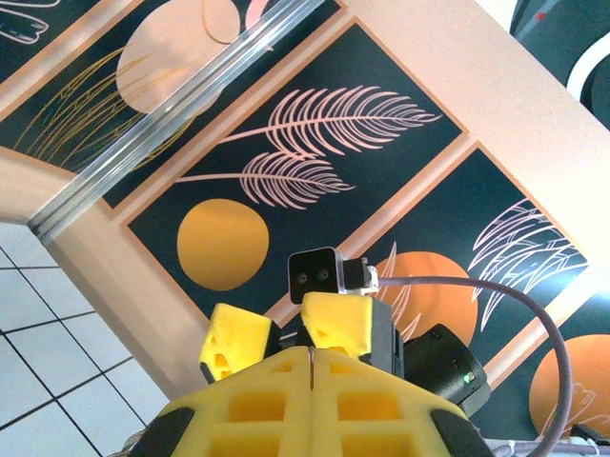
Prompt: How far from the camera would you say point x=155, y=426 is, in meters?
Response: 0.060 meters.

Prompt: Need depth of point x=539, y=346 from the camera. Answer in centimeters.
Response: 70.2 centimeters.

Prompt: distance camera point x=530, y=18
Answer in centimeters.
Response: 206.3 centimeters.

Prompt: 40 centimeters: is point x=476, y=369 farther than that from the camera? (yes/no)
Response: No.

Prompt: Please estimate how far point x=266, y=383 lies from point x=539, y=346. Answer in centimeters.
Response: 79.8 centimeters.

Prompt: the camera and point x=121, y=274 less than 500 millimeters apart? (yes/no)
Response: No.

